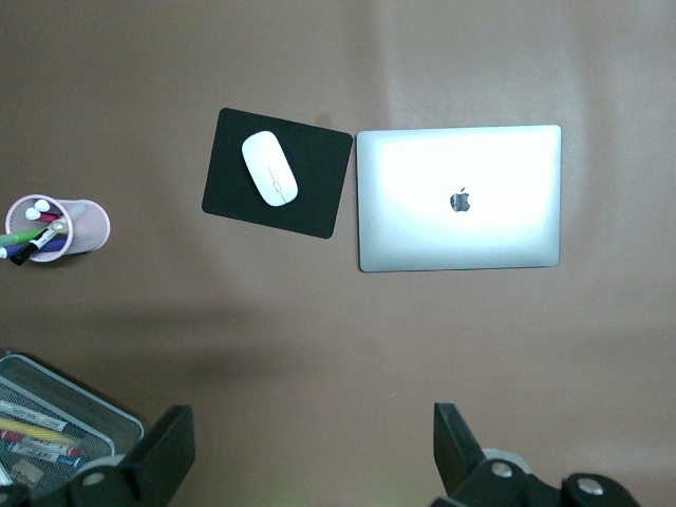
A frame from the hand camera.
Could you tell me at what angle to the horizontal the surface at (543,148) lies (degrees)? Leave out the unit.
1
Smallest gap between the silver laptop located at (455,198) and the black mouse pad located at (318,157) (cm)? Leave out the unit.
1.0
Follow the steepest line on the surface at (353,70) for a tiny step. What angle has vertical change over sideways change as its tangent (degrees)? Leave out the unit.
0
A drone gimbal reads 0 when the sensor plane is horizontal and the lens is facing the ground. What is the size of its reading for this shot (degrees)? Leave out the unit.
6
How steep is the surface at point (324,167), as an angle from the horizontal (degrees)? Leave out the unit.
0
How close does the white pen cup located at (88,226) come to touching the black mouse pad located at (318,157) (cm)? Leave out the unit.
14.7
